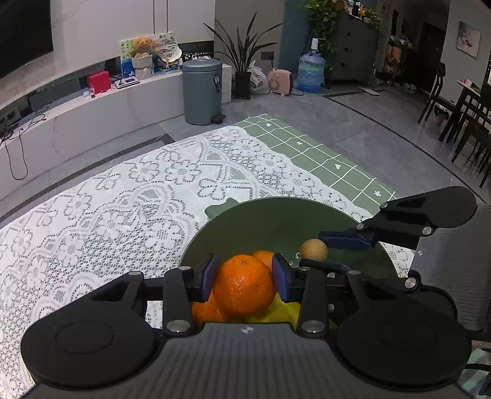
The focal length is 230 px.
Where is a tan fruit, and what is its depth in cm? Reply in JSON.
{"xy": [314, 250], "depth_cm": 19.6}
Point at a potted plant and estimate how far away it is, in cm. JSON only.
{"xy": [244, 61], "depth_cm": 156.4}
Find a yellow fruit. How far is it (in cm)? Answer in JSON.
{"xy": [276, 310], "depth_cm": 16.6}
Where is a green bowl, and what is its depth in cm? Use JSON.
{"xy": [245, 221], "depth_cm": 23.4}
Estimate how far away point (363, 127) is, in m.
1.598
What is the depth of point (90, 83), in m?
1.034
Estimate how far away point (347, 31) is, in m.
1.832
